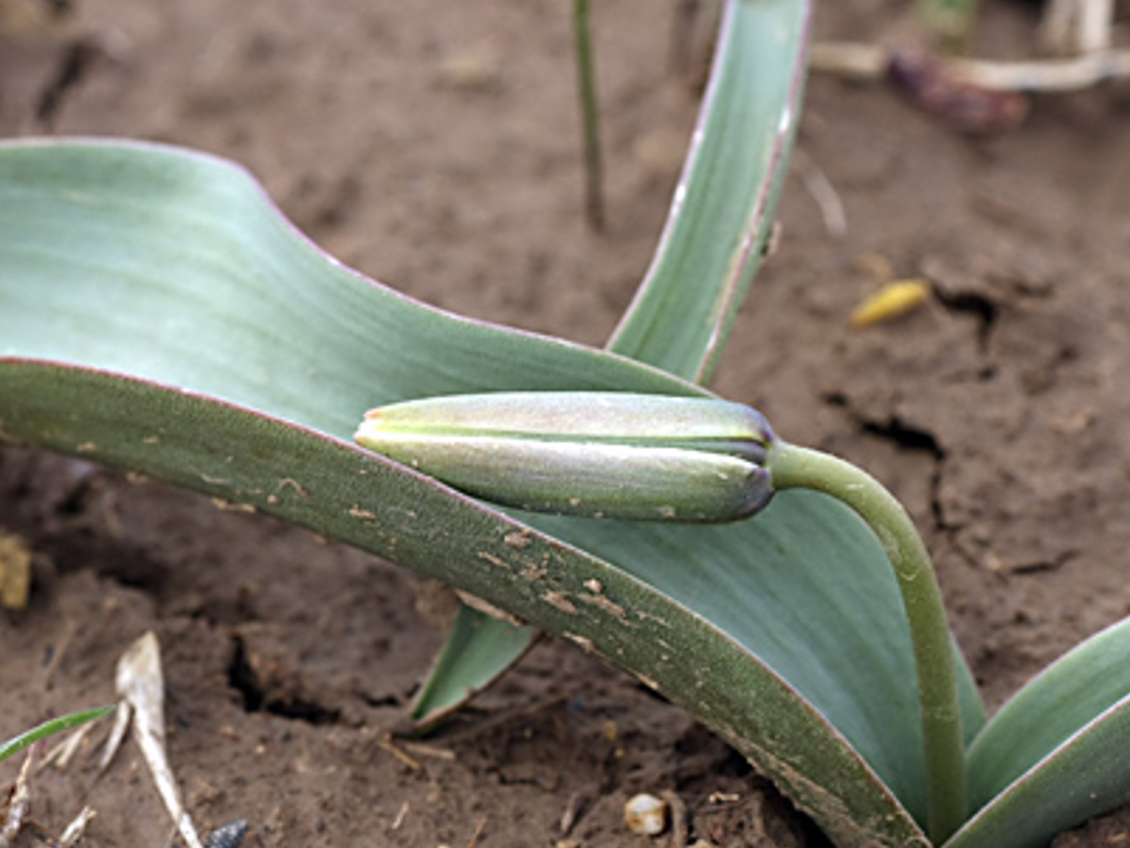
length estimate for the pale green flower bud at pixel column 587, row 452 = 3.2 centimeters.
the pale green flower bud at pixel column 587, row 452 span across = 0.9 centimeters.
the plant stem at pixel column 917, row 618_width = 0.3 centimeters.
